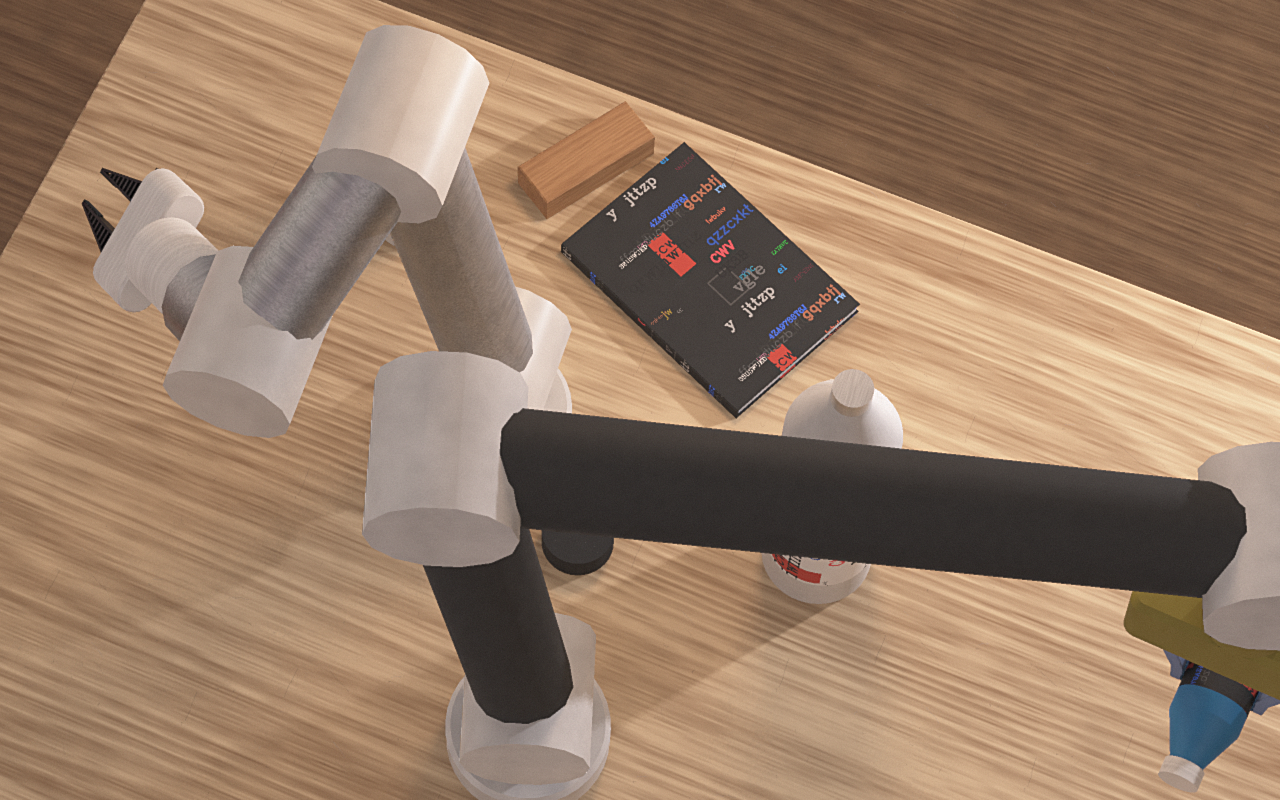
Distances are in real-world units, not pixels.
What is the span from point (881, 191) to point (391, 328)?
42.8 centimetres

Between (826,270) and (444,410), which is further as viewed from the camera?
(826,270)

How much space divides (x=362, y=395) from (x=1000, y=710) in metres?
0.571

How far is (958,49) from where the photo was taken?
11.742ft

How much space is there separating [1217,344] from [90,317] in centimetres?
92.5

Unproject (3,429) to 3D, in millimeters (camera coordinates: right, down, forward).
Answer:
(-511, 24, 2555)

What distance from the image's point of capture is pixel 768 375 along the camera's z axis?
258.1 cm

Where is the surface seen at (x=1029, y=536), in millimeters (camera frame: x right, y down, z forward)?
(242, 85, 1976)

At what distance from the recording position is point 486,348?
2.379 m

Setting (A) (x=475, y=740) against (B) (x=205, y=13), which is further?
(B) (x=205, y=13)

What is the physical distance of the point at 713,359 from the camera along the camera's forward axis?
258.6 centimetres

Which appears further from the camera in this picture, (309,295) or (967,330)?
(967,330)

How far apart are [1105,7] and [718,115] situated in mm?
465

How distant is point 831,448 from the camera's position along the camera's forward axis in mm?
1983

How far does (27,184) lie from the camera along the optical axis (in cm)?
346.9

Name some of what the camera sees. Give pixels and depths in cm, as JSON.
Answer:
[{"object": "block", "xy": [586, 160], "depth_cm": 264.0}]

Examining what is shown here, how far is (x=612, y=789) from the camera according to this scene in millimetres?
2446

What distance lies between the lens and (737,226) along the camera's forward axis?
8.652 ft
